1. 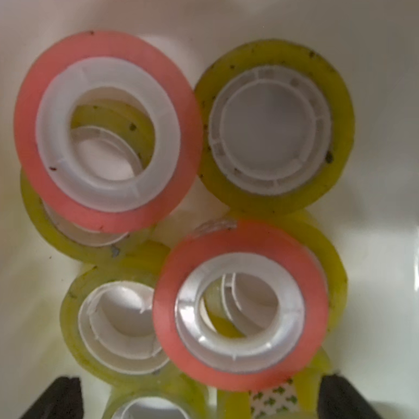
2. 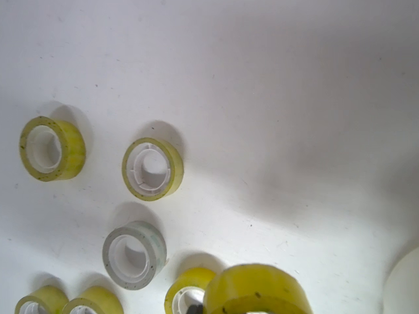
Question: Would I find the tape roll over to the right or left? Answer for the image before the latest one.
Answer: right

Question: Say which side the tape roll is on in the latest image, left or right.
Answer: left

